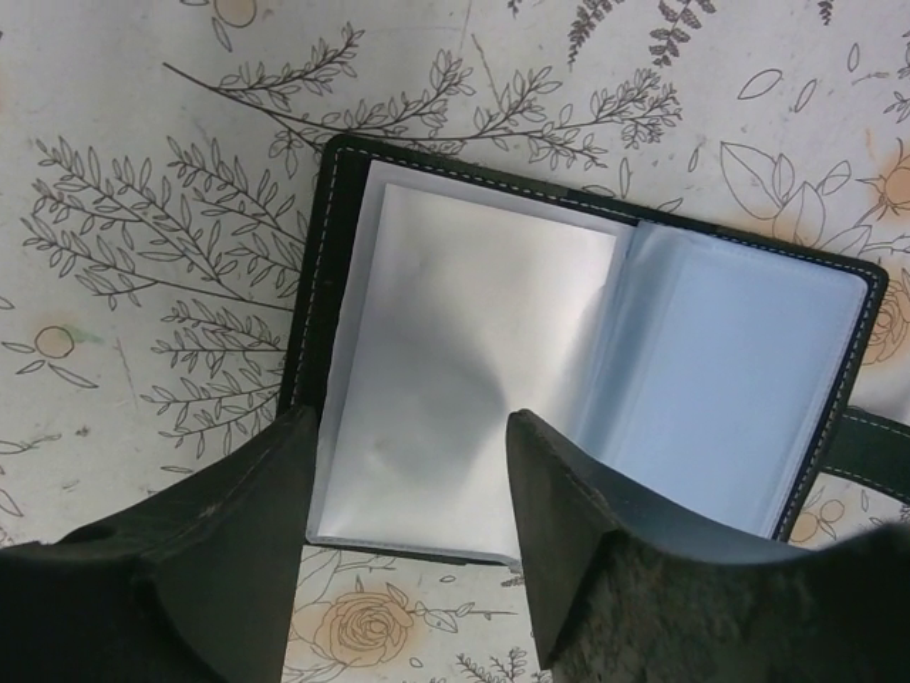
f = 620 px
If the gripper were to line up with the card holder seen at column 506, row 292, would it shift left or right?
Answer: Right
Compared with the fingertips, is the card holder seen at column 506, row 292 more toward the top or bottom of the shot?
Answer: Top
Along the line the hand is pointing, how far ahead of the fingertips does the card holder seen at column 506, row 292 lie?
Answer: 29 mm
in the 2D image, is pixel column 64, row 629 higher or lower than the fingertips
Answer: Lower
